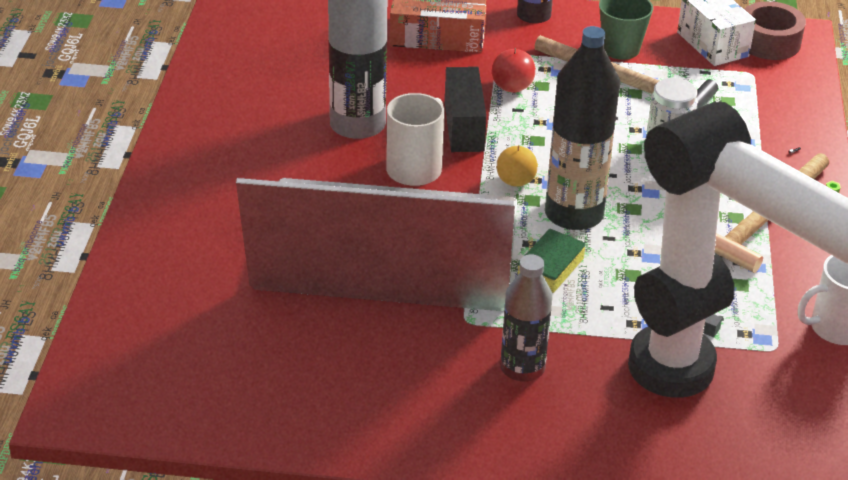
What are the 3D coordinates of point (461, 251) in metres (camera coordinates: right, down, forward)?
(0.049, 0.015, 2.144)

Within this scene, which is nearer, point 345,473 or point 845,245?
point 845,245

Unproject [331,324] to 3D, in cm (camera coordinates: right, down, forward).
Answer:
(-12.5, 11.4, 221.2)

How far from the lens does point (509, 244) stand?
2.12 metres

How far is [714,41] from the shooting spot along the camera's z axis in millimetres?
2694

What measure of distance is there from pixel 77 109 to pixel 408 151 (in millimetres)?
1964

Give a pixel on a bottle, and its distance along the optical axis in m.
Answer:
[526,322], 2.070 m

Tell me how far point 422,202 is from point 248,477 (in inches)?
15.99

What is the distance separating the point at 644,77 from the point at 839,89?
1.067 ft

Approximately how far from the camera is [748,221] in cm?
236.2

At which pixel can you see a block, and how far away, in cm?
(712, 325), 219.8 cm

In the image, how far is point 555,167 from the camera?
7.640ft

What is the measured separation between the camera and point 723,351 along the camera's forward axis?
2.19 meters

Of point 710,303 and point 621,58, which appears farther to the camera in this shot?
point 621,58

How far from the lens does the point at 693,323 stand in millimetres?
2050

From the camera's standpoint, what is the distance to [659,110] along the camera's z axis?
8.097 ft

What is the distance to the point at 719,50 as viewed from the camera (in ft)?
8.85

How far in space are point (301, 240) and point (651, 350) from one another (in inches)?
18.91

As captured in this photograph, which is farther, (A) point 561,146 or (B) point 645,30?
(B) point 645,30
